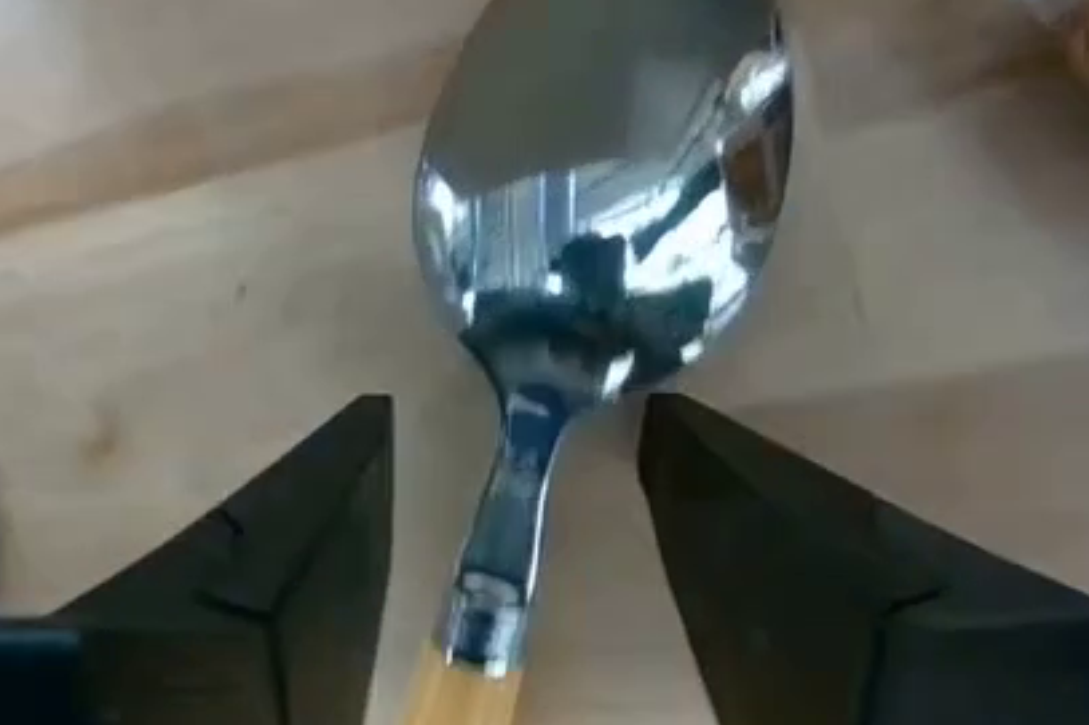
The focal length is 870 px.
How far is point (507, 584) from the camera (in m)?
0.094
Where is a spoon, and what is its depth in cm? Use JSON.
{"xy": [603, 397], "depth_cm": 9.3}
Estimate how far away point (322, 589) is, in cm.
6.8
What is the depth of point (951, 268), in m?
0.094
